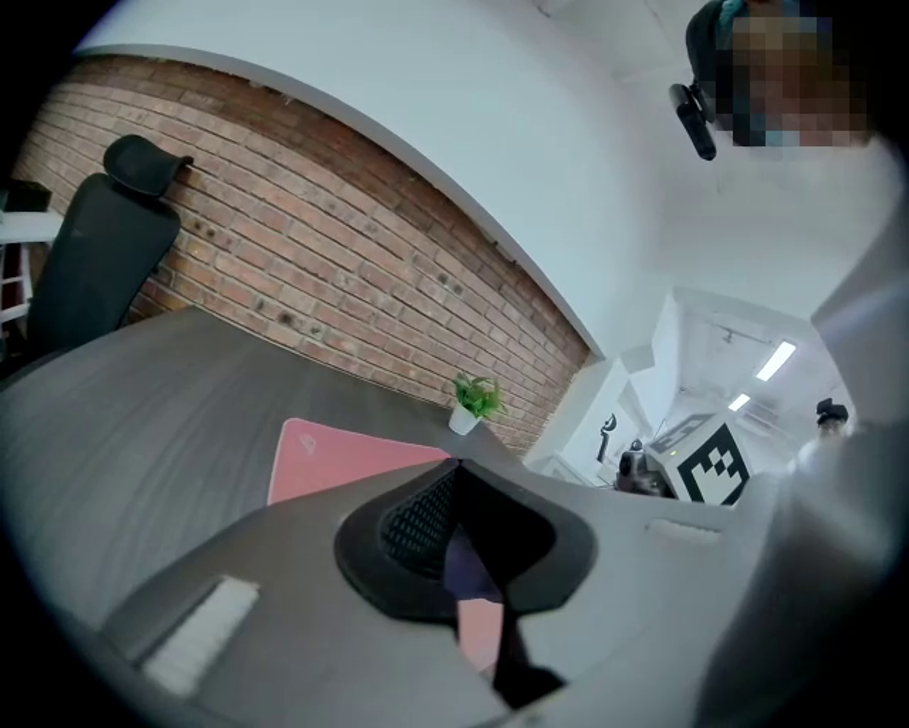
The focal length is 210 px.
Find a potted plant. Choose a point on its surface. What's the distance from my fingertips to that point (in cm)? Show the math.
Where the fingertips would meet: pixel (471, 454), depth ≈ 11.0 cm
Potted plant: pixel (477, 395), depth ≈ 74.7 cm
Ahead = object depth - fingertip depth = 74.7 - 11.0 = 63.7 cm
Right of the fingertips ≈ 6.8 cm
Down from the fingertips ≈ 8.7 cm
Distance = √(ahead² + right² + down²) = √(63.7² + 6.8² + 8.7²) = 64.6 cm
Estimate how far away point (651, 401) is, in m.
2.169
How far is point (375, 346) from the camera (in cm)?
69.9
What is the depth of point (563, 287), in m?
0.831
